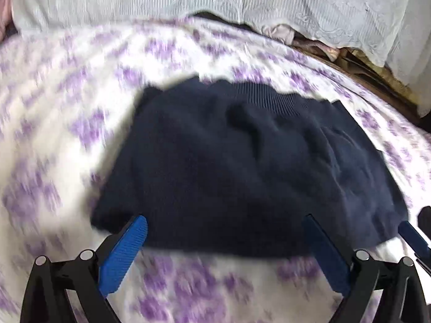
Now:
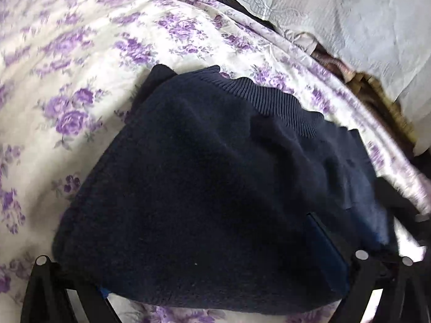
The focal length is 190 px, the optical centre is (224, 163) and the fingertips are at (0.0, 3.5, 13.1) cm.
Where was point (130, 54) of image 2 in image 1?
[126, 80]
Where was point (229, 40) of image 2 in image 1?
[207, 50]
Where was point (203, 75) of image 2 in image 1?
[184, 86]
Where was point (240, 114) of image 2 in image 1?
[215, 109]
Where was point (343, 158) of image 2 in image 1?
[327, 128]
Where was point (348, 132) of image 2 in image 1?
[330, 104]
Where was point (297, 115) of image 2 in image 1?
[271, 99]
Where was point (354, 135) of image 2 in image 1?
[338, 106]
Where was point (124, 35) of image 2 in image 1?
[118, 65]
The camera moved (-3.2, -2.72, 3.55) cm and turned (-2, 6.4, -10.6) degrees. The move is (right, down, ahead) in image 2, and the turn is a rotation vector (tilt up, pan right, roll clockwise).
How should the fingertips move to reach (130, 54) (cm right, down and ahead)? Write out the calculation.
In image 1: (126, 80)
Lens distortion: large, but it mostly cancels out here
With the camera's turn undone = (126, 80) rotated by (2, -6.4, 10.6) degrees = (115, 46)
Parallax in x = 115 - 130 = -15 px
Pixels from centre = 115 - 224 = -109 px
Depth = (focal length * move right - pixels from centre * move ahead) / parallax = (190 * (-3.2) - (-109) * 3.55) / (-15) = (-608 - (-386.95)) / (-15) = -221.05 / (-15) = 14.7 cm
Right of the camera ~ -9.3 cm
Down from the camera ~ -10.6 cm
Offset = (right, down, depth) - fingertips = (-9.3, -10.6, 14.7) - (0.0, 3.5, 13.1) = (-9.3, -14.1, 1.6) cm
If I closed now, would that point be between the fingertips? no
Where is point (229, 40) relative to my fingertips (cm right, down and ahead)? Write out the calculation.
In image 1: (207, 50)
Lens distortion: large, but it mostly cancels out here
With the camera's turn undone = (207, 50) rotated by (2, -6.4, 10.6) degrees = (207, 36)
Parallax in x = 207 - 229 = -22 px
Pixels from centre = 207 - 224 = -17 px
Depth = (focal length * move right - pixels from centre * move ahead) / parallax = (190 * (-3.2) - (-17) * 3.55) / (-22) = (-608 - (-60.35)) / (-22) = -547.65 / (-22) = 24.9 cm
Right of the camera ~ 0.7 cm
Down from the camera ~ -19.0 cm
Offset = (right, down, depth) - fingertips = (0.7, -19.0, 24.9) - (0.0, 3.5, 13.1) = (0.7, -22.5, 11.8) cm
If I closed now, would that point be between the fingertips? no
